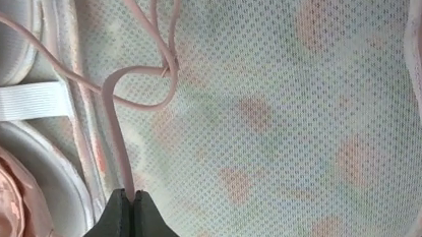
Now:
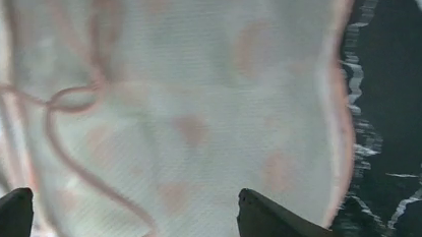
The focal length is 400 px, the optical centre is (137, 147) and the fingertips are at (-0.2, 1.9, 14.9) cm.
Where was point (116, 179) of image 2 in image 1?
[181, 162]
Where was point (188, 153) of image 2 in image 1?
[253, 136]
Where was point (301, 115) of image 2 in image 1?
[383, 94]
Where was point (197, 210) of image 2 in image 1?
[263, 197]
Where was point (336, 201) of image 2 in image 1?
out of view
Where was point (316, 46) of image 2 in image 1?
[399, 12]
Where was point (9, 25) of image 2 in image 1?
[76, 11]
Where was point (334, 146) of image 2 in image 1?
out of view
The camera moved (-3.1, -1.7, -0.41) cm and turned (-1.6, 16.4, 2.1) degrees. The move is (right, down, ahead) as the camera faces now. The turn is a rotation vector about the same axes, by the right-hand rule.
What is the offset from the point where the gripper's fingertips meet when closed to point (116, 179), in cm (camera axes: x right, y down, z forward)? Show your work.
Same point in image 1: (181, 162)
Lens distortion: small
With the camera's turn undone = (181, 162) rotated by (1.6, -16.4, -2.1) degrees = (66, 151)
Shift in x = 66 - 116 = -50 px
Pixels from centre = 66 - 137 = -71 px
Depth = (focal length * move right - pixels from centre * move ahead) / shift = (400 * (-3.1) - (-71) * (-0.41)) / (-50) = (-1240 - 29.11) / (-50) = -1269.11 / (-50) = 25.4 cm
Right of the camera = (x - centre x) * depth / focal length = (116 - 137) * 25.4 / 400 = -1.3 cm
Down from the camera = (y - centre y) * depth / focal length = (179 - 147) * 25.4 / 400 = 2.0 cm
From the fingertips = (right, down, depth) - fingertips = (-1.3, 2.0, 25.4) - (-0.2, 1.9, 14.9) = (-1.1, 0.1, 10.5) cm
Between the fingers? no
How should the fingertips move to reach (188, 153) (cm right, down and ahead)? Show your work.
Same point in image 1: (253, 136)
Lens distortion: small
With the camera's turn undone = (253, 136) rotated by (1.6, -16.4, -2.1) degrees = (135, 123)
Shift in x = 135 - 188 = -53 px
Pixels from centre = 135 - 137 = -2 px
Depth = (focal length * move right - pixels from centre * move ahead) / shift = (400 * (-3.1) - (-2) * (-0.41)) / (-53) = (-1240 - 0.82) / (-53) = -1240.82 / (-53) = 23.4 cm
Right of the camera = (x - centre x) * depth / focal length = (188 - 137) * 23.4 / 400 = 3.0 cm
Down from the camera = (y - centre y) * depth / focal length = (153 - 147) * 23.4 / 400 = 0.4 cm
From the fingertips = (right, down, depth) - fingertips = (3.0, 0.4, 23.4) - (-0.2, 1.9, 14.9) = (3.2, -1.5, 8.5) cm
Between the fingers? no
